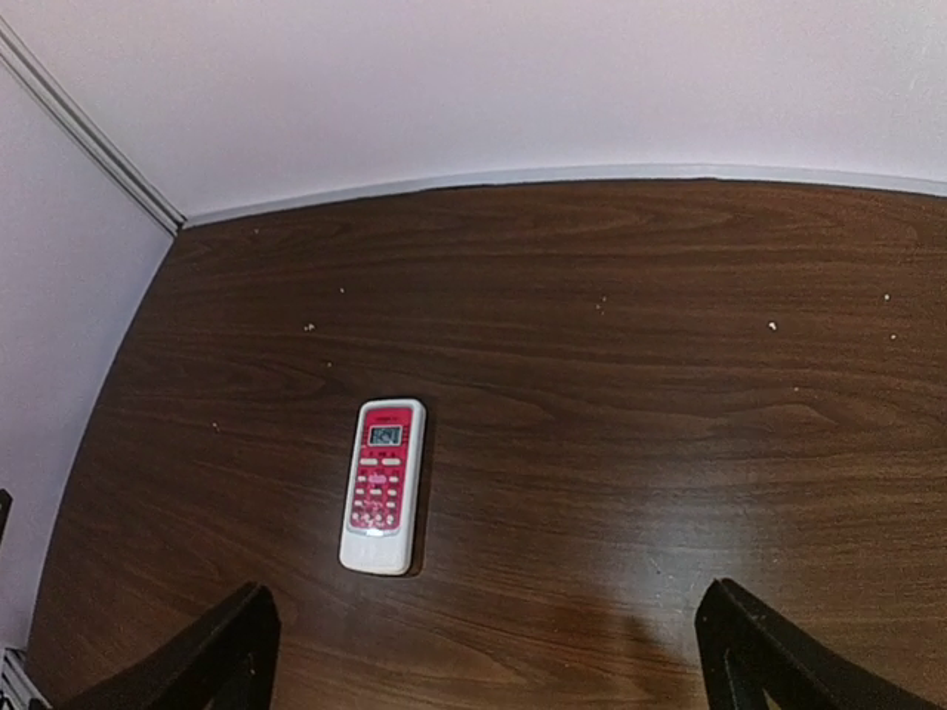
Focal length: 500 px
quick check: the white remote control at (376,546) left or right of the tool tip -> left
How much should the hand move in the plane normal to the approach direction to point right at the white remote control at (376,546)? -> left by 7.6 centimetres / down by 17.1 centimetres
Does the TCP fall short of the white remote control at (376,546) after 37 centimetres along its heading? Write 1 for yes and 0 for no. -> 0
